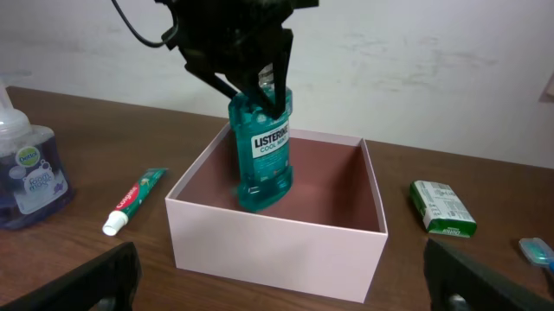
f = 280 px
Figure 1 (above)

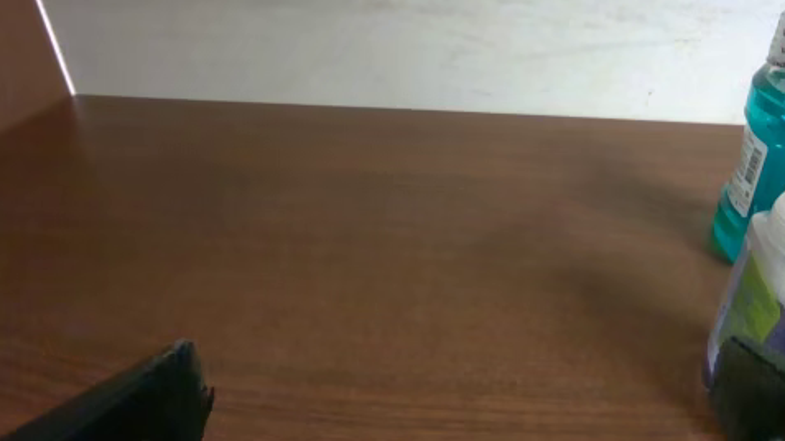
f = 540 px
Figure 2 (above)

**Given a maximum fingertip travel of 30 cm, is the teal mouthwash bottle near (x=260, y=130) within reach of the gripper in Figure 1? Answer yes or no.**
yes

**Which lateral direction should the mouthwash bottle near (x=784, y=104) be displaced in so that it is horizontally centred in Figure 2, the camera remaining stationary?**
left

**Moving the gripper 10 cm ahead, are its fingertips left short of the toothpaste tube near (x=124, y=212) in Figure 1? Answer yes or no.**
yes

